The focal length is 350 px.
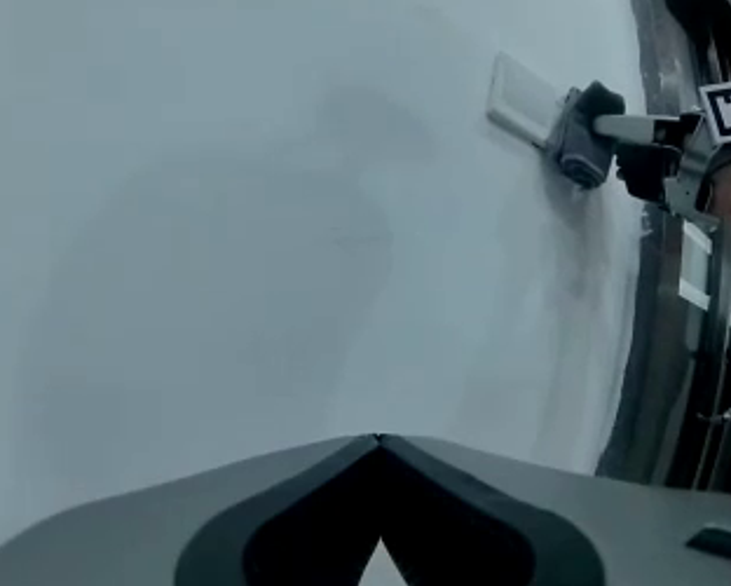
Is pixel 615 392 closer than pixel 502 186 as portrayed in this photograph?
No

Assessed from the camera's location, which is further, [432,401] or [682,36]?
[682,36]

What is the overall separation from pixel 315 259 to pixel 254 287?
0.049m

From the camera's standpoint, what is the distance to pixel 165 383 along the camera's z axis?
0.762 feet

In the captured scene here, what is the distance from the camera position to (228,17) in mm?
221

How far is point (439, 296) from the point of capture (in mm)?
303

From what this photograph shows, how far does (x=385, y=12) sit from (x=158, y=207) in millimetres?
264

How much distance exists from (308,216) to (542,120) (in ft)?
0.926

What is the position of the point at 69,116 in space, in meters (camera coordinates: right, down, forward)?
(-0.213, -0.117, 0.190)

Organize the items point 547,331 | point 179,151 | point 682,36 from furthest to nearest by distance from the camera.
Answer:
point 682,36
point 547,331
point 179,151

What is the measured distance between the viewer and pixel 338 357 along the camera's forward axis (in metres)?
0.275

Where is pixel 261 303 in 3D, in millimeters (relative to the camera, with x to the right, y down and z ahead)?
(-75, 8, 252)

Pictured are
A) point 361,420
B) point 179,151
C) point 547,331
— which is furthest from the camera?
point 547,331

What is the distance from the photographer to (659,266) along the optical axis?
0.388 meters

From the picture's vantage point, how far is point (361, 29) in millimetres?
262

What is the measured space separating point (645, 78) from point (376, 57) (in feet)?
1.613

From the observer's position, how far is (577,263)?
36.6 cm

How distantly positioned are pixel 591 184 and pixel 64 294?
0.495m

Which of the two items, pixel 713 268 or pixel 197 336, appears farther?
pixel 713 268

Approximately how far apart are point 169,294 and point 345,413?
6.25 inches

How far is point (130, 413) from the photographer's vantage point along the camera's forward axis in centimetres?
22.4

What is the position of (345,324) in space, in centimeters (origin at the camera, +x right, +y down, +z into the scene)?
(-1.5, 2.5, 27.5)

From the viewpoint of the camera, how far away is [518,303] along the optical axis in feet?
1.102
